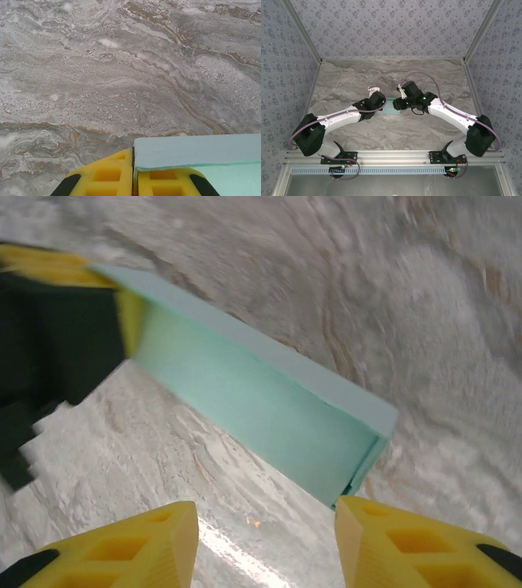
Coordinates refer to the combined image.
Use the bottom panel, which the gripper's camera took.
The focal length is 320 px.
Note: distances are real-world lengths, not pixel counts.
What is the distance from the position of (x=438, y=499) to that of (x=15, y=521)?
1.210ft

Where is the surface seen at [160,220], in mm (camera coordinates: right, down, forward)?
(-101, -170, 314)

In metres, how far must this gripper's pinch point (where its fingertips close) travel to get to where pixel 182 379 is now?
0.082

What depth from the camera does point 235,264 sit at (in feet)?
0.921

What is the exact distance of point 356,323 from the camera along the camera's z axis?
0.241m

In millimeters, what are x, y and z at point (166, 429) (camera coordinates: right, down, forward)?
(-82, 31, 273)

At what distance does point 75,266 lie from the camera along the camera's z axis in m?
0.143

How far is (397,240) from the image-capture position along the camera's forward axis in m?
0.243

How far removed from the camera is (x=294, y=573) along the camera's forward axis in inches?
8.80

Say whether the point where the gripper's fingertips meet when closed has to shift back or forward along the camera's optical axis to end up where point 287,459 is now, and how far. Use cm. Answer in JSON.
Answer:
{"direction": "forward", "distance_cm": 4.1}

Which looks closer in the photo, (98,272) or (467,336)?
(98,272)

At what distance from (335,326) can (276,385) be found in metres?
0.136

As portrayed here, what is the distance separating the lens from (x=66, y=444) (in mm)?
301

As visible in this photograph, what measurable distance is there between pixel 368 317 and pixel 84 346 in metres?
0.192

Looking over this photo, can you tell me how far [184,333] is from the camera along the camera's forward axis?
0.481ft

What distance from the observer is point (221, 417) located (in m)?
0.146

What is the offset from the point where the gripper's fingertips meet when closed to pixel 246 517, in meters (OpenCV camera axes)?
(-0.013, 0.059, 0.147)

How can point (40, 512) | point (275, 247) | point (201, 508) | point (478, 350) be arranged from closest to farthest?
point (478, 350) < point (201, 508) < point (275, 247) < point (40, 512)

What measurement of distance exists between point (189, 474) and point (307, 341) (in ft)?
0.469

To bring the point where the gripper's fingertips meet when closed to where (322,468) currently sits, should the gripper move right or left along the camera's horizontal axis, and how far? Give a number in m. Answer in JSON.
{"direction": "right", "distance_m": 0.023}

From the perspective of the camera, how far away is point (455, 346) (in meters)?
0.219

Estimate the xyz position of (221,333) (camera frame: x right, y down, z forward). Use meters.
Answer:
(-0.016, -0.023, 0.127)

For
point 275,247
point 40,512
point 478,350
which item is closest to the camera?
point 478,350

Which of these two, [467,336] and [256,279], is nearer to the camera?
[467,336]

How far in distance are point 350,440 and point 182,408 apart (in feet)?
0.603

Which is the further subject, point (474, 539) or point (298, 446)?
point (298, 446)

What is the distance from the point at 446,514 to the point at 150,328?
0.210m
